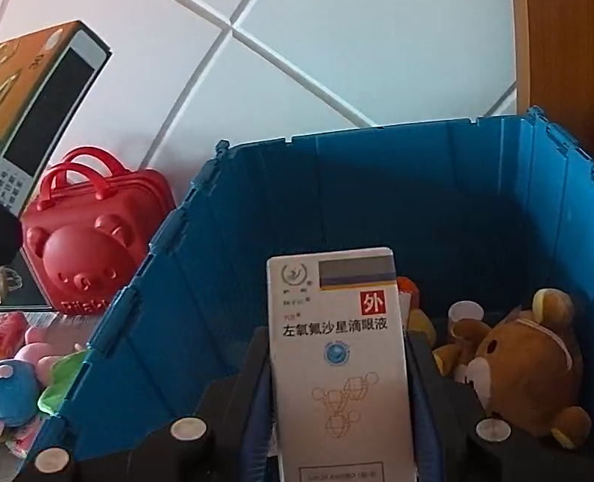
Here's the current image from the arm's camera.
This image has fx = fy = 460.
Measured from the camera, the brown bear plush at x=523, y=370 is 35.9 centimeters away.
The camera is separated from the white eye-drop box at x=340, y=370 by 10.2 centimeters.
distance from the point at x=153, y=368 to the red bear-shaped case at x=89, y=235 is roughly 46.4 centimeters
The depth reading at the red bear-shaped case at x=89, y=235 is 69.8 centimeters.
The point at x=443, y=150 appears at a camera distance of 54.7 centimeters.
